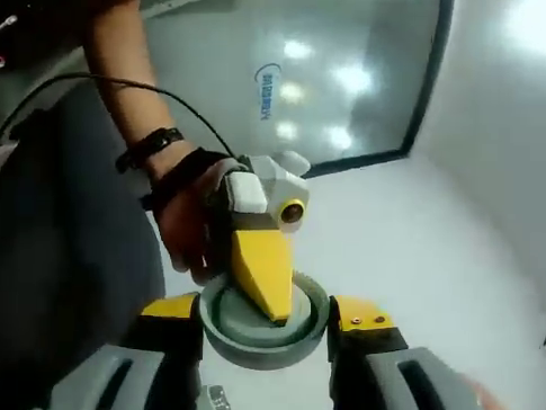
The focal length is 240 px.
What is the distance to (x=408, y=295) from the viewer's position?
0.785m

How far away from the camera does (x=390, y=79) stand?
0.971 metres

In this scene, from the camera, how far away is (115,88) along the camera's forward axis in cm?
20.1

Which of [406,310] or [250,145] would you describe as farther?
[250,145]

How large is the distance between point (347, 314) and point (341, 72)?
40.50 inches

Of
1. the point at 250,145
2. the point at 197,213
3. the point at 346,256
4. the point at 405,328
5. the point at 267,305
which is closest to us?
the point at 267,305

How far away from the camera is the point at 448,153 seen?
3.808 ft

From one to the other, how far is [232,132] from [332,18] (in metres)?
0.623

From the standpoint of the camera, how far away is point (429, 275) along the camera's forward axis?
0.841 metres

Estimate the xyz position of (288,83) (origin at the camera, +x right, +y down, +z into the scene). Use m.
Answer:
(0.064, -0.474, 0.849)

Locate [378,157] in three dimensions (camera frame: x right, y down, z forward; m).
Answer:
(0.658, -0.287, 1.354)

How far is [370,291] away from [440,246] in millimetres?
481

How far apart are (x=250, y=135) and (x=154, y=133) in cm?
77.8

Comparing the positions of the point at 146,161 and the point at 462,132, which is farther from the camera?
the point at 462,132

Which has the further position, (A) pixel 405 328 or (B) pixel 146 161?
(A) pixel 405 328

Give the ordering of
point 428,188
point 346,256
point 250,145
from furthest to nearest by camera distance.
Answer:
point 428,188 → point 250,145 → point 346,256

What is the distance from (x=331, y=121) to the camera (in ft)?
3.445

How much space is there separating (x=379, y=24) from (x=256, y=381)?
142.5 cm

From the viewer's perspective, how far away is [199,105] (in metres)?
0.798

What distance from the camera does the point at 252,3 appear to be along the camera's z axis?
582mm

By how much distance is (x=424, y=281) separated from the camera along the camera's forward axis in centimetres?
82.3

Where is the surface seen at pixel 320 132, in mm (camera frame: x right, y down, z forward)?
(226, -342, 1078)

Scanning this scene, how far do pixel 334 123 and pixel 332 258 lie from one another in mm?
623
